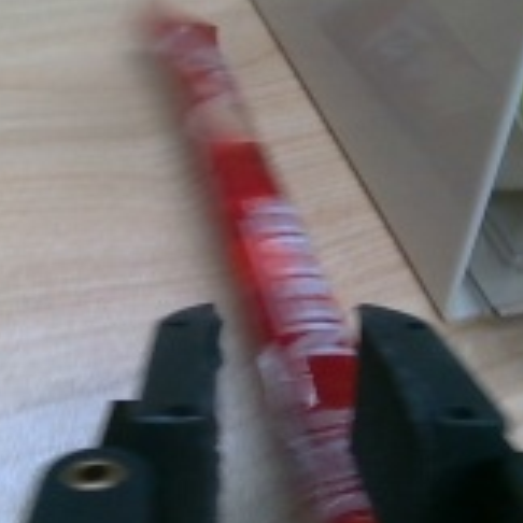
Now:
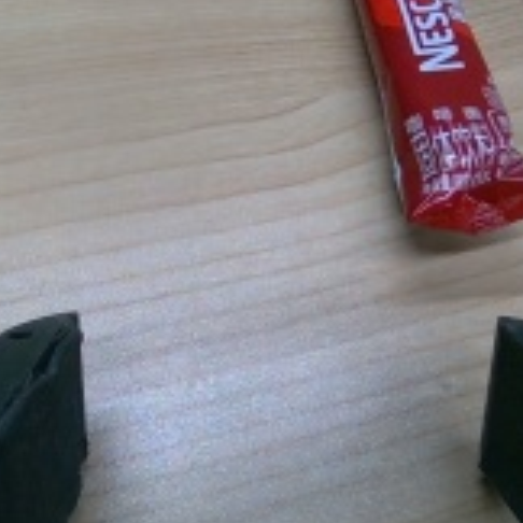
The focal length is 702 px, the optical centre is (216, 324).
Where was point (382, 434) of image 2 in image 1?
out of view
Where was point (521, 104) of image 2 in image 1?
hidden
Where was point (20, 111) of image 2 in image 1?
out of view
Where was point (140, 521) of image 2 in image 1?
out of view
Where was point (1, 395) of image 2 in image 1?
on the gripper
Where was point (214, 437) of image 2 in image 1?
out of view
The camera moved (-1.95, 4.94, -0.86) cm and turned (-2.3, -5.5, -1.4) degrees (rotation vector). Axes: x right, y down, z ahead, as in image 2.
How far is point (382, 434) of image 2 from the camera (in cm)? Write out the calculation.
Match in image 1: out of view, so can't triangulate
Estimated depth ≈ 11.0 cm
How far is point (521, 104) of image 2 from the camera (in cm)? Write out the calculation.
Match in image 1: hidden, so can't triangulate
Estimated depth ≈ 15.0 cm
